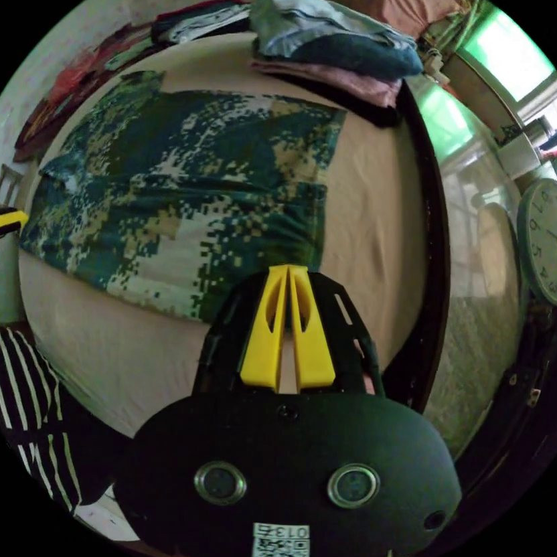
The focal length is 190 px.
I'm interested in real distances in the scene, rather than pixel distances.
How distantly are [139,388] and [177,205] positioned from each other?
28.2 cm

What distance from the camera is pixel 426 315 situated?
232mm

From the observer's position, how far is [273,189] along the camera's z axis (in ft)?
0.769

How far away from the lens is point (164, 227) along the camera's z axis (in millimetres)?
224

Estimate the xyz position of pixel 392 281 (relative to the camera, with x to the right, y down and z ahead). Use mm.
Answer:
(169, 6, 247)

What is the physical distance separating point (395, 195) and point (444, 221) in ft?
0.297

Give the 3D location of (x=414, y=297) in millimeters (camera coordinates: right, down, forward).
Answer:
(216, 33, 249)

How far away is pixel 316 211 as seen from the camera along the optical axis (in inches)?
9.11

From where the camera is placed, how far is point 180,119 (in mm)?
237

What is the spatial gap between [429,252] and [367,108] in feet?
0.972

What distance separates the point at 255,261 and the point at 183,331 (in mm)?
134

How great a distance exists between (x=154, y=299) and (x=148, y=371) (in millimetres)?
111

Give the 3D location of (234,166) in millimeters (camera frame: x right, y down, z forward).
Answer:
(-65, -160, 236)

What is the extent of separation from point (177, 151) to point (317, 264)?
0.282 metres

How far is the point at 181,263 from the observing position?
224mm

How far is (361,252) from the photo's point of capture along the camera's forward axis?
24.5 centimetres

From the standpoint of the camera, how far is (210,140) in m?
0.237

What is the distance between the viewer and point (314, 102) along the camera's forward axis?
25.3 centimetres
